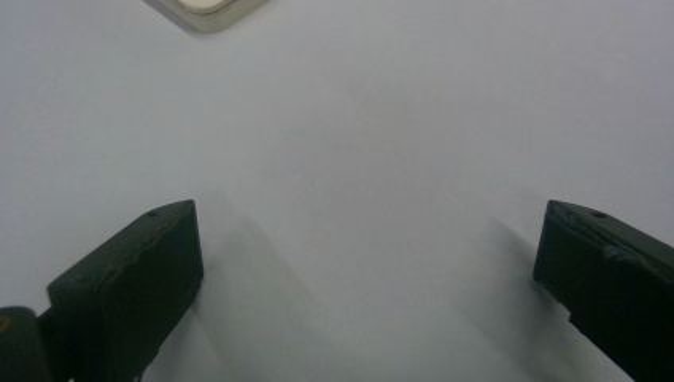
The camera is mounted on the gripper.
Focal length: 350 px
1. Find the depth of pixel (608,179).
123 millimeters
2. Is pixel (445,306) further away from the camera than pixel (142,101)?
no
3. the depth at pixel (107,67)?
144 millimeters
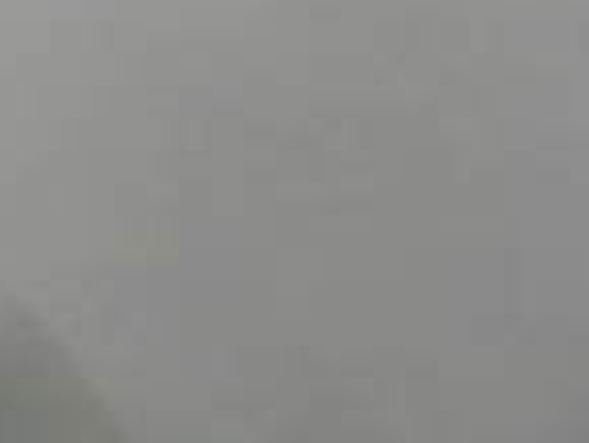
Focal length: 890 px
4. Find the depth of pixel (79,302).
101 millimeters
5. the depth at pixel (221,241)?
106 millimeters
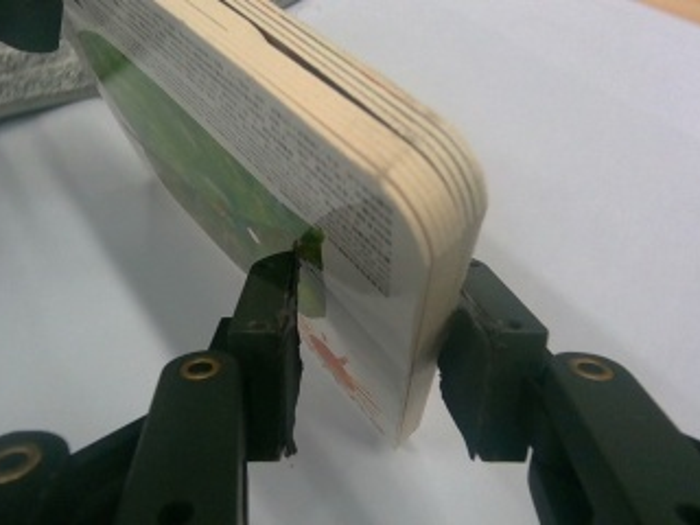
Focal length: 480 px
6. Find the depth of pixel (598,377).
69 millimeters
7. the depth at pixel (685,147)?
233 millimeters
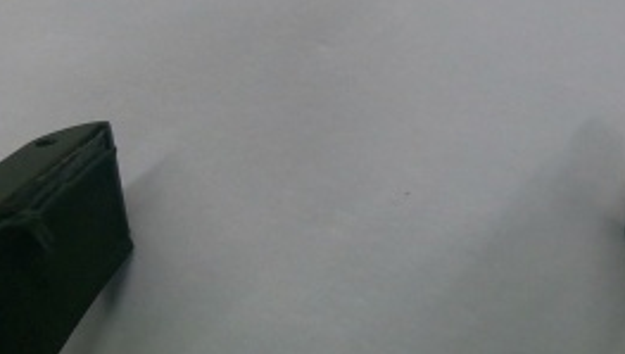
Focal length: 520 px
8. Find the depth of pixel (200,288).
95 millimeters
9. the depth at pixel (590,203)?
98 millimeters
